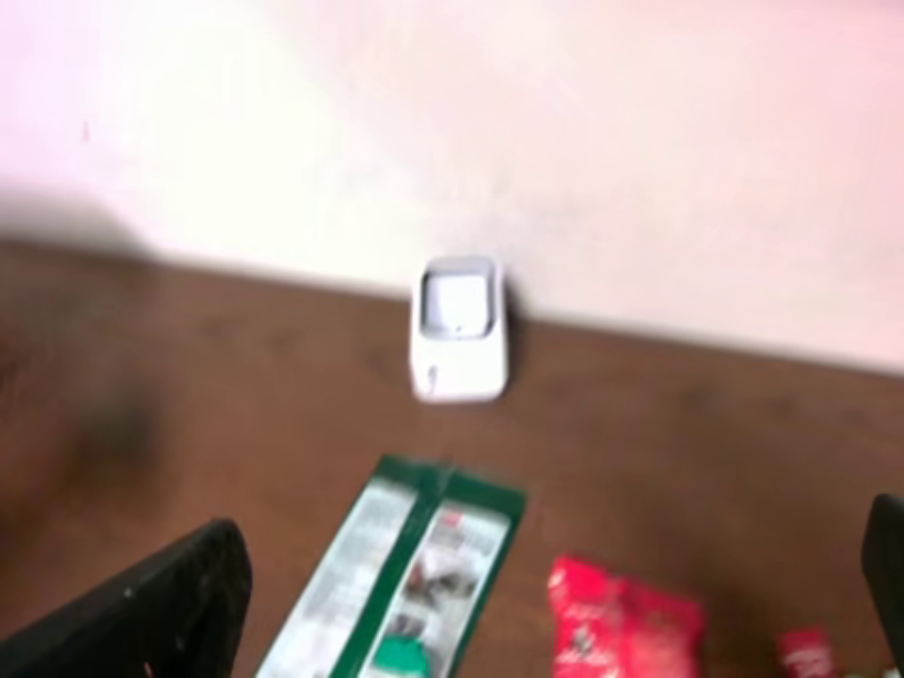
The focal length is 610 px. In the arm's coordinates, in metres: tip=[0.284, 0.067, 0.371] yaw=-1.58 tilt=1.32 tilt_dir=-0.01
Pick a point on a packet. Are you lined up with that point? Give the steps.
Packet: pixel (631, 628)
Going straight down, the gripper lands: below the picture
Error right in the picture ≈ 0.067 m
Error up in the picture ≈ 0.152 m
Picture right, in the arm's axes = (cos(yaw), sin(yaw)) = (cos(-1.58), sin(-1.58)) = (-0.009, -1.000)
Picture up, in the arm's axes = (-sin(yaw), cos(yaw)) = (1.000, -0.009)
Move = error right · picture right + error up · picture up = 0.067 · (-0.009, -1.000) + 0.152 · (1.000, -0.009) = (0.151, -0.068) m
New position = tip + move = (0.284, 0.067) + (0.151, -0.068) = (0.435, -0.001) m
Distance to move = √(0.151² + (-0.068)²) = 0.166 m
Lined up (within 0.02 m)? 0.166 ≥ 0.02, so no
